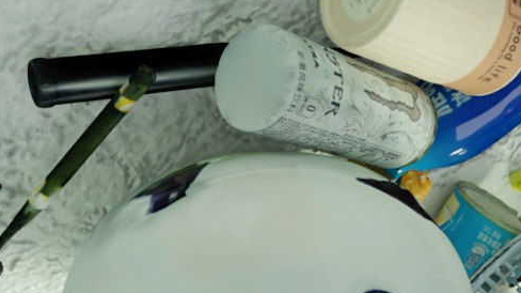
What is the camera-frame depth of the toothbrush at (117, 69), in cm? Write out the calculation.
Edges: (28, 84), (216, 67)
Physical size parallel to the image plane ≈ 10.8 cm
Size in pixels = √((216 − 28)² + (84 − 67)²) = 189 px
Focal length ≈ 980 px
Distance from the camera = focal length × physical size ÷ size in pixels = 980 × 10.8 ÷ 189 = 56.0 cm
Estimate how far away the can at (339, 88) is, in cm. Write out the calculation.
Edges: (217, 67), (436, 124)
Physical size parallel to the image plane ≈ 13.2 cm
Size in pixels = √((436 − 217)² + (124 − 67)²) = 226 px
Distance from the camera = focal length × physical size ÷ size in pixels = 980 × 13.2 ÷ 226 = 57.2 cm
